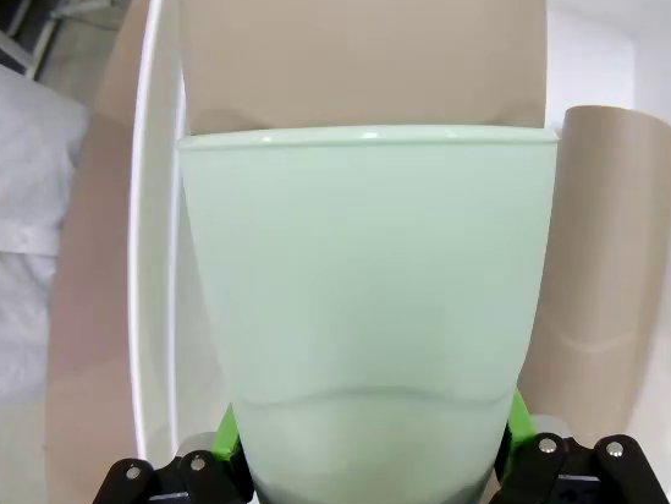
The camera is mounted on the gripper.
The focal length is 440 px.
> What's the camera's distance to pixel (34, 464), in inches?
Looks like 50.7 in.
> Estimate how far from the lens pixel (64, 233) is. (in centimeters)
Approximately 43.6 cm.
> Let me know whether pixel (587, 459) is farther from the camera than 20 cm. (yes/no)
No.
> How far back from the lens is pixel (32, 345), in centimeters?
About 42.7 cm from the camera.
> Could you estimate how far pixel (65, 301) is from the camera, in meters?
Looks like 0.423 m.
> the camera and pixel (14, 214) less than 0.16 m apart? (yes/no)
No.
